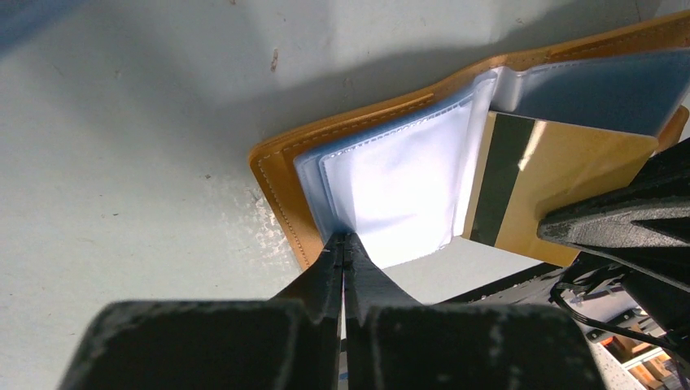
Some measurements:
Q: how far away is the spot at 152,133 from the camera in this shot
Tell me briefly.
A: The z-distance from the camera to the spot at 152,133 is 0.092 metres.
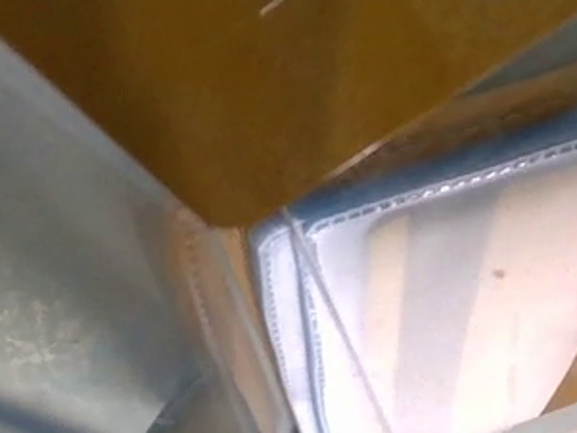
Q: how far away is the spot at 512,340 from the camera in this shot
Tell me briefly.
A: The z-distance from the camera to the spot at 512,340 is 0.147 metres.
